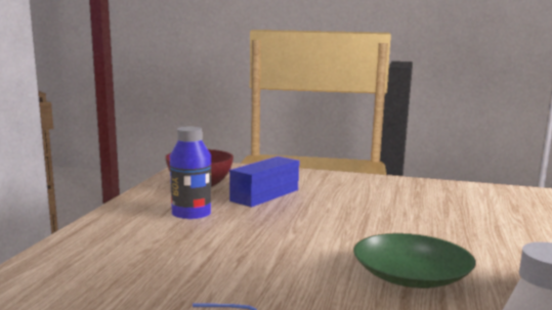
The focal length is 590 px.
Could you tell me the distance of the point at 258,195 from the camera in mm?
774

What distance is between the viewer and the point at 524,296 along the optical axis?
0.931 ft

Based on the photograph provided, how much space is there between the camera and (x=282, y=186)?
81.3 centimetres

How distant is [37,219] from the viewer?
1.09m

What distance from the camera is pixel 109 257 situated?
59.9 centimetres

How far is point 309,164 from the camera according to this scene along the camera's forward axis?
70.43 inches

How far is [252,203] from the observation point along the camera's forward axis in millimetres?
766

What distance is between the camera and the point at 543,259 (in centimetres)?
27.6

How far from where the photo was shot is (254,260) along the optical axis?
60.0 cm
